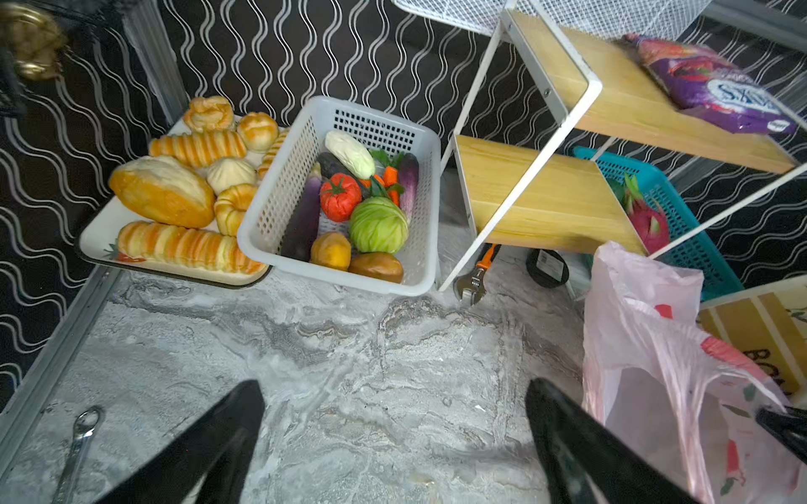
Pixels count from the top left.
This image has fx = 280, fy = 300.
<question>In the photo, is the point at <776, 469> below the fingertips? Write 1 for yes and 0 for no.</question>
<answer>1.</answer>
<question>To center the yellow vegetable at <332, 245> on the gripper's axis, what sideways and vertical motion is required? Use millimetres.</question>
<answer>It's 86 mm to the left and 98 mm down in the gripper's frame.</answer>
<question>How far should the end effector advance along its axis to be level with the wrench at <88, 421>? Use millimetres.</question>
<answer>134 mm more.</answer>
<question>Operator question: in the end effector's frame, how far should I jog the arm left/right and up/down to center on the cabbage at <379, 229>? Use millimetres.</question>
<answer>Aligning the claw with the cabbage at <379, 229> in the gripper frame takes 22 mm to the left and 96 mm down.</answer>
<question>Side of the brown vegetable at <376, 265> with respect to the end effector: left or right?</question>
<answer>Left, that's it.</answer>
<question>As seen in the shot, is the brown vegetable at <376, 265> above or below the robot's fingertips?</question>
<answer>In the shot, the brown vegetable at <376, 265> is above the robot's fingertips.</answer>
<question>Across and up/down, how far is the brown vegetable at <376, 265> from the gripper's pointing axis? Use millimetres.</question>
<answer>The in-plane displacement from the gripper axis to the brown vegetable at <376, 265> amounts to 26 mm to the left and 136 mm down.</answer>
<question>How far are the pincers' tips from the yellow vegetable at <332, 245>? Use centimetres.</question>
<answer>About 31.3 cm.</answer>
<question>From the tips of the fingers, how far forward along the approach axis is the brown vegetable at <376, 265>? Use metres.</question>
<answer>0.297 m or so.</answer>
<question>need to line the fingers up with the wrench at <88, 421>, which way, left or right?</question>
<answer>For the wrench at <88, 421>, it's left.</answer>
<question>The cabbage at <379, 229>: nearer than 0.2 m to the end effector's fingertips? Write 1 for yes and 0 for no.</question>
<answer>0</answer>
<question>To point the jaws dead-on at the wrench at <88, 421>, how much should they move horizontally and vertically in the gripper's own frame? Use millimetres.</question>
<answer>The alignment correction needed for the wrench at <88, 421> in the gripper's frame is 334 mm to the left and 220 mm down.</answer>
